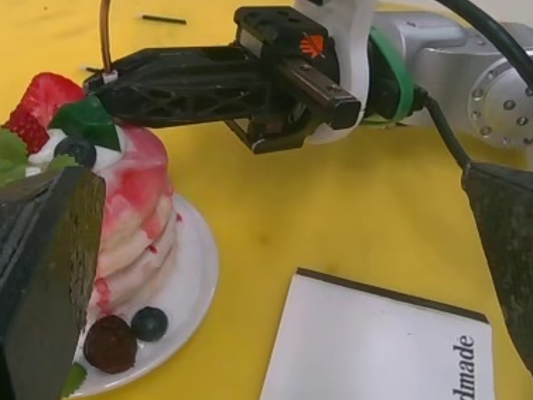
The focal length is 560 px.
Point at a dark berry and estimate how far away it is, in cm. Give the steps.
Location: (149, 322)
Edges: (132, 324), (167, 324)
Apparent span = 167 - 132 = 35 px
Physical span ≈ 1.4 cm
Distance from the camera = focal length * physical span / apparent span = 560 * 1.4 / 35 = 22.4 cm
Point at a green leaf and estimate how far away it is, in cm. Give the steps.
Location: (82, 118)
Edges: (60, 108), (114, 127)
Apparent span = sqrt((114 - 60)^2 + (127 - 108)^2) = 57 px
Physical span ≈ 2.1 cm
Distance from the camera = focal length * physical span / apparent span = 560 * 2.1 / 57 = 20.6 cm
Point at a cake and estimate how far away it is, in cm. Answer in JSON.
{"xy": [57, 127], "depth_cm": 19.8}
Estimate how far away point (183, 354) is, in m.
0.225
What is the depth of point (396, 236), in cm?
27.3
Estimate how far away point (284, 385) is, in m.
0.214
